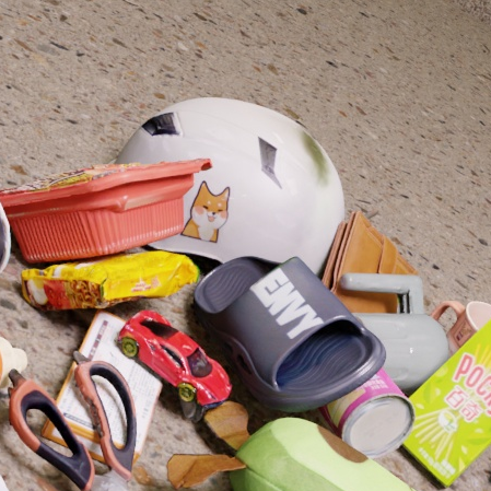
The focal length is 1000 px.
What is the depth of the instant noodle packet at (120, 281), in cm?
89.2
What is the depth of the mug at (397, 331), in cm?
101.5
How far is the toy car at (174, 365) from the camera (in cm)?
84.6
